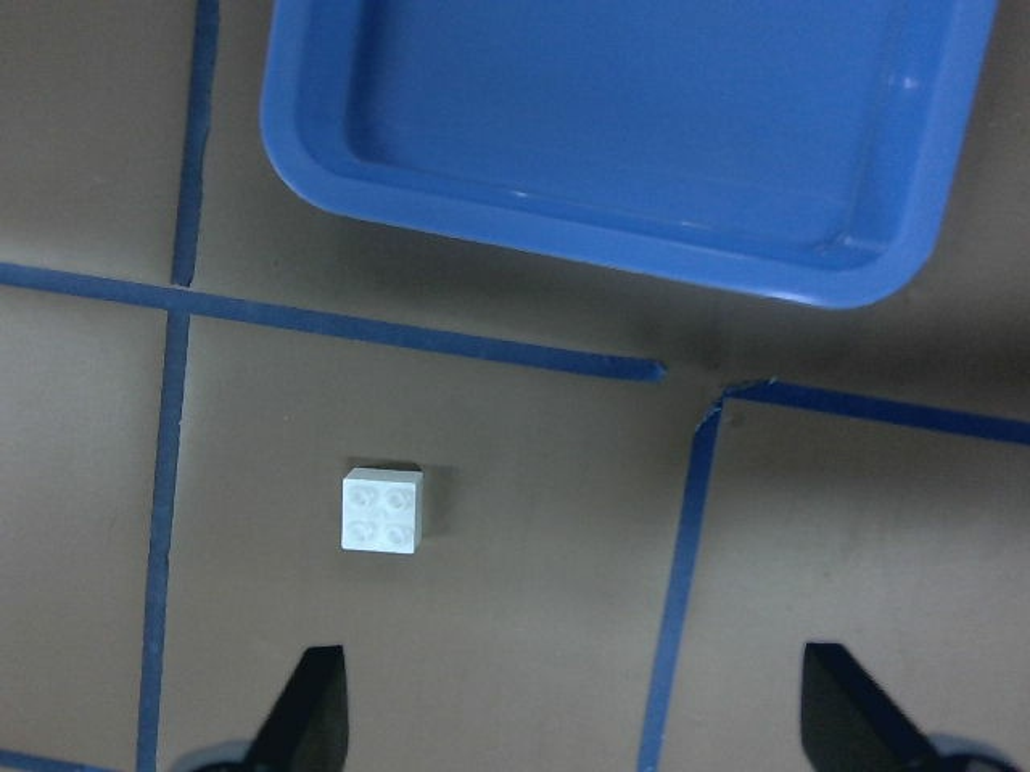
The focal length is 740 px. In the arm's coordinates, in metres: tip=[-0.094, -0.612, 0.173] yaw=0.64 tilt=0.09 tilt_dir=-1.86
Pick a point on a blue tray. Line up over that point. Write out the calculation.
Blue tray: pixel (749, 145)
Going straight down, the gripper lands at: (574, 455)
Offset right in the picture ≈ 0.073 m
Offset up in the picture ≈ 0.134 m
Picture right, in the arm's axes = (cos(yaw), sin(yaw)) = (cos(0.64), sin(0.64)) = (0.802, 0.597)
Picture up, in the arm's axes = (-sin(yaw), cos(yaw)) = (-0.597, 0.802)
Move = offset right * picture right + offset up * picture up = 0.073 * (0.802, 0.597) + 0.134 * (-0.597, 0.802) = (-0.021, 0.151) m
Target = tip + move = (-0.094, -0.612) + (-0.021, 0.151) = (-0.115, -0.461) m
Distance to move = sqrt((-0.021)^2 + 0.151^2) = 0.152 m
Lined up before moving (within 0.02 m)? 0.152 >= 0.02, so no
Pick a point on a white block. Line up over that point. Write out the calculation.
White block: pixel (380, 510)
Going straight down, the gripper lands at: (574, 455)
Offset right in the picture ≈ -0.086 m
Offset up in the picture ≈ -0.022 m
Picture right, in the arm's axes = (cos(yaw), sin(yaw)) = (cos(0.64), sin(0.64)) = (0.802, 0.597)
Picture up, in the arm's axes = (-sin(yaw), cos(yaw)) = (-0.597, 0.802)
Move = offset right * picture right + offset up * picture up = -0.086 * (0.802, 0.597) + (-0.022) * (-0.597, 0.802) = (-0.056, -0.069) m
Target = tip + move = (-0.094, -0.612) + (-0.056, -0.069) = (-0.150, -0.681) m
Distance to move = sqrt((-0.056)^2 + (-0.069)^2) = 0.089 m
Lined up before moving (within 0.02 m)? 0.089 >= 0.02, so no
